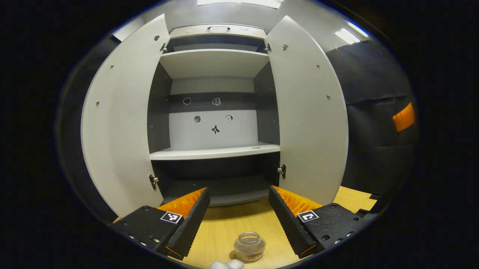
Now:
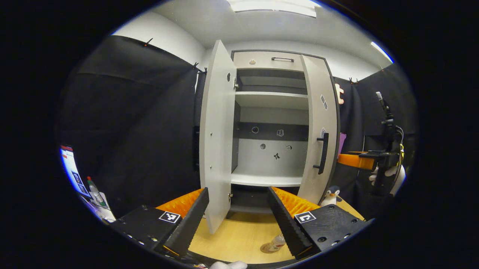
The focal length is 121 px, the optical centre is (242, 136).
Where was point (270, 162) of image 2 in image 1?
[208, 136]
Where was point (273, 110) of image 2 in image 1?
[207, 79]
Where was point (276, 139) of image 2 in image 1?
[212, 109]
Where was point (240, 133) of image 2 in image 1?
[170, 106]
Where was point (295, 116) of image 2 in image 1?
[233, 83]
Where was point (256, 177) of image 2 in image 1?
[188, 151]
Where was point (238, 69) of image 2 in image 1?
[173, 38]
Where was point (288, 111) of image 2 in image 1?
[224, 78]
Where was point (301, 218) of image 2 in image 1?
on the gripper
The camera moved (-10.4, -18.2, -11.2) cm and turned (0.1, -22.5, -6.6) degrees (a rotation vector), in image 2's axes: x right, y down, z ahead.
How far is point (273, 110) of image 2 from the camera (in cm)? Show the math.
Match in image 1: (207, 79)
Lens distortion: too large to triangulate
Estimated depth ~ 71.6 cm
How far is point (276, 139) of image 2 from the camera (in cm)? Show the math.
Match in image 1: (212, 109)
Lens distortion: too large to triangulate
Estimated depth ~ 72.9 cm
